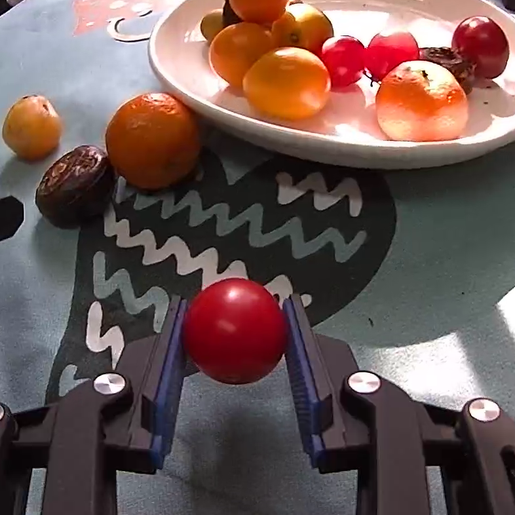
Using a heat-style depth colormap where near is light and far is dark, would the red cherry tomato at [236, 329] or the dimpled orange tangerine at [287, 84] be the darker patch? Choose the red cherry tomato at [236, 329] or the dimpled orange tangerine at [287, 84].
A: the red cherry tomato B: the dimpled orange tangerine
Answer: B
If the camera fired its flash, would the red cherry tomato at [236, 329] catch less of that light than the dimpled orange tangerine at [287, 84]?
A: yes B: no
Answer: B
